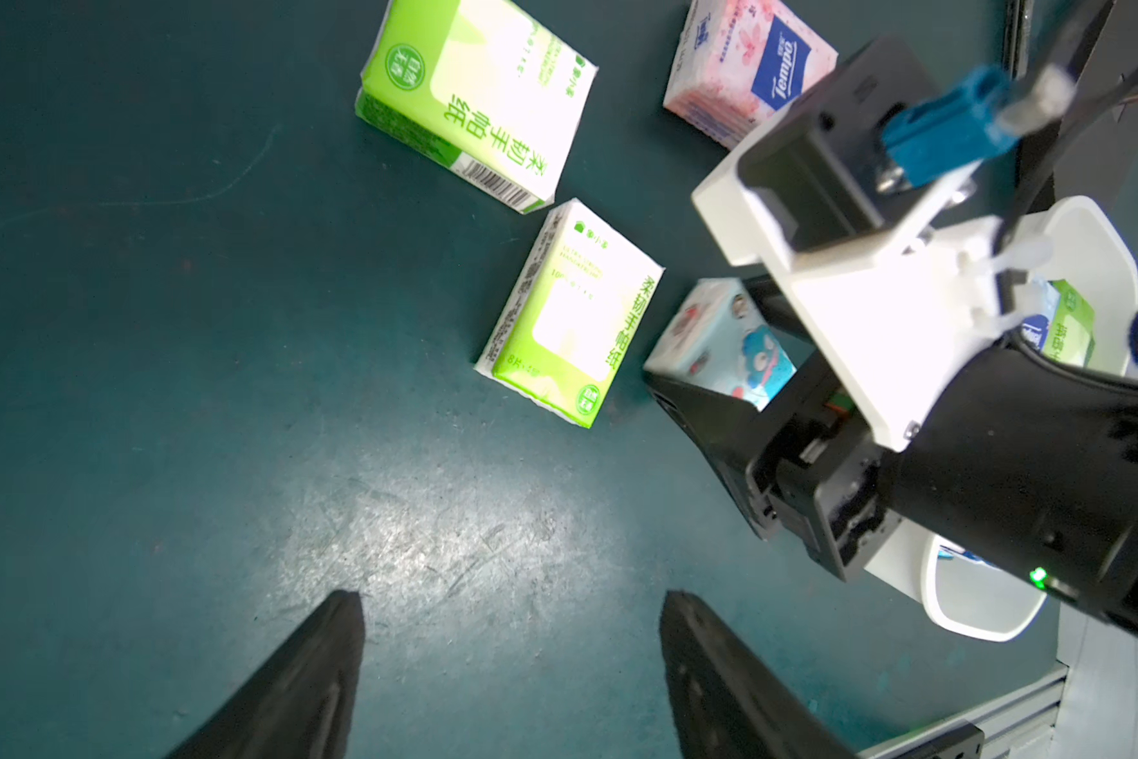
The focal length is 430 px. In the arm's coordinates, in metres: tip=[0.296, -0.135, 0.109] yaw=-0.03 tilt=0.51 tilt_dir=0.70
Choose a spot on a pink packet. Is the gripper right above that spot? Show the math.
Pink packet: pixel (749, 65)
Going straight down, the gripper lands at: (427, 473)
Gap right in the image ≈ 0.135 m
Gap up in the image ≈ 0.161 m
Image right, in the arm's axes = (cos(yaw), sin(yaw)) = (cos(-0.03), sin(-0.03)) = (1.000, -0.030)
Image up, in the arm's axes = (-sin(yaw), cos(yaw)) = (0.030, 1.000)
Move = gap right * image right + gap up * image up = 0.135 * (1.000, -0.030) + 0.161 * (0.030, 1.000) = (0.140, 0.157) m
Target = tip + move = (0.296, -0.135) + (0.140, 0.157) = (0.436, 0.022) m
Length of the move = sqrt(0.140^2 + 0.157^2) = 0.210 m
Lined up (within 0.02 m)? 0.210 >= 0.02, so no
